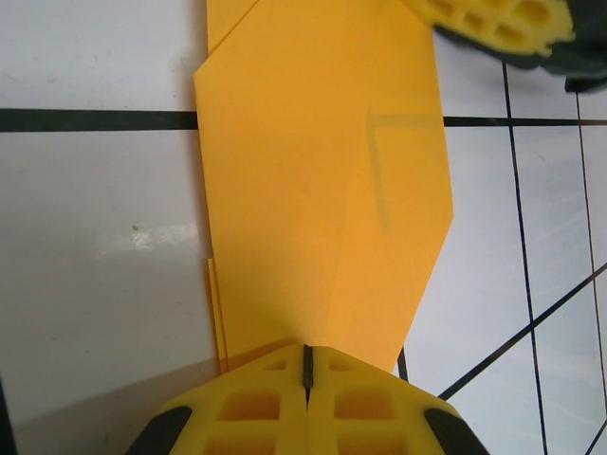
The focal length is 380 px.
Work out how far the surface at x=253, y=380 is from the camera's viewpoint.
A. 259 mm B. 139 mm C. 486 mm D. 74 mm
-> D
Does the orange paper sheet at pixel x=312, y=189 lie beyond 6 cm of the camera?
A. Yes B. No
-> A
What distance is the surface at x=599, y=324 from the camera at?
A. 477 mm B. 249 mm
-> B
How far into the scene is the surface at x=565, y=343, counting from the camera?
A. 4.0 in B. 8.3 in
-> B
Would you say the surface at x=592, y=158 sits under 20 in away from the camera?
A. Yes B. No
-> A
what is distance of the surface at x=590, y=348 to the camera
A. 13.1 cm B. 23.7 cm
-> B
